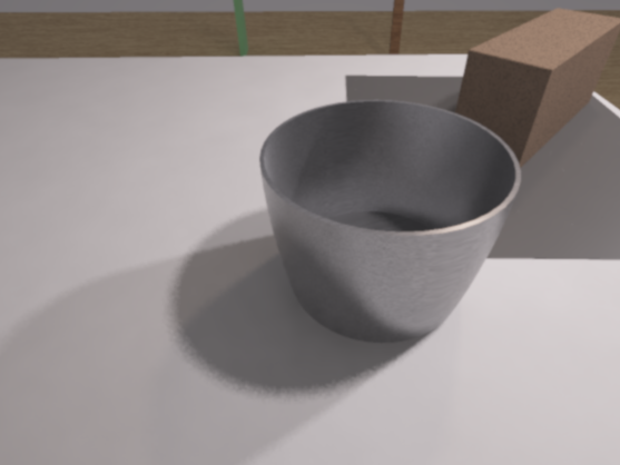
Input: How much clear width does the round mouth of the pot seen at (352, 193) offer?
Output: about 6.1 inches
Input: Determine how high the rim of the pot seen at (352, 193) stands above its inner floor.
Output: about 4.0 inches
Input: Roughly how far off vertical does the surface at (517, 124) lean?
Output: about 0°
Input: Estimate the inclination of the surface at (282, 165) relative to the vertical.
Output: about 4°
